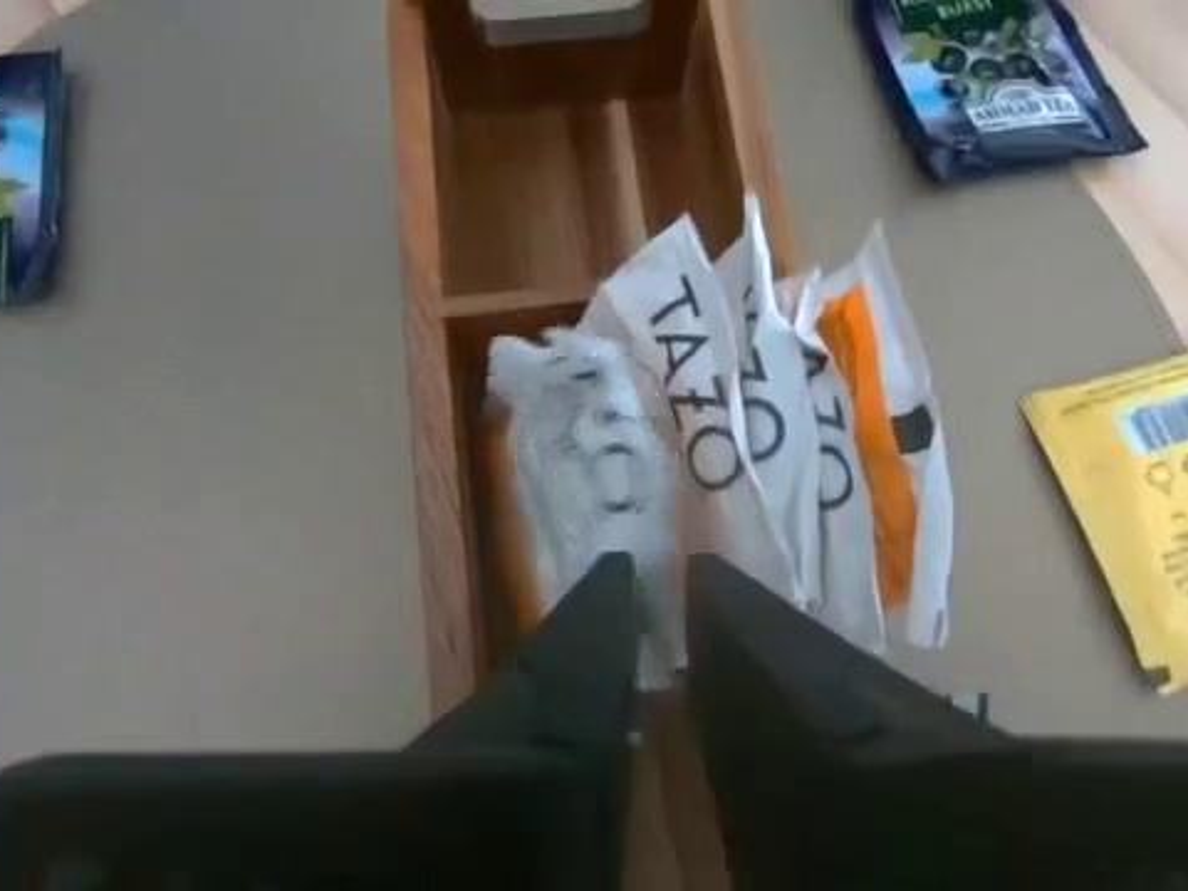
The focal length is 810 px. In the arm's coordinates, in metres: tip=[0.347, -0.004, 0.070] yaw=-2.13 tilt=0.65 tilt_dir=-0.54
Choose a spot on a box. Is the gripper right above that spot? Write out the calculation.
Box: pixel (429, 372)
Spot straight below the gripper: (641, 628)
Gap right in the image ≈ -0.041 m
Gap up in the image ≈ 0.044 m
Image right, in the arm's axes = (cos(yaw), sin(yaw)) = (cos(-2.13), sin(-2.13)) = (-0.531, -0.848)
Image up, in the arm's axes = (-sin(yaw), cos(yaw)) = (0.848, -0.531)
Move = gap right × image right + gap up × image up = -0.041 × (-0.531, -0.848) + 0.044 × (0.848, -0.531) = (0.059, 0.011) m
New position = tip + move = (0.347, -0.004) + (0.059, 0.011) = (0.406, 0.007) m
Distance to move = √(0.059² + 0.011²) = 0.060 m
Lined up (within 0.02 m)? 0.060 ≥ 0.02, so no
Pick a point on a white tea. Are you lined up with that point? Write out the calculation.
White tea: pixel (733, 421)
Spot straight below the gripper: (641, 628)
Gap right in the image ≈ 0.011 m
Gap up in the image ≈ 0.024 m
Image right, in the arm's axes = (cos(yaw), sin(yaw)) = (cos(-2.13), sin(-2.13)) = (-0.531, -0.848)
Image up, in the arm's axes = (-sin(yaw), cos(yaw)) = (0.848, -0.531)
Move = gap right × image right + gap up × image up = 0.011 × (-0.531, -0.848) + 0.024 × (0.848, -0.531) = (0.015, -0.022) m
New position = tip + move = (0.347, -0.004) + (0.015, -0.022) = (0.362, -0.026) m
Distance to move = √(0.015² + (-0.022)²) = 0.027 m
Lined up (within 0.02 m)? 0.027 ≥ 0.02, so no
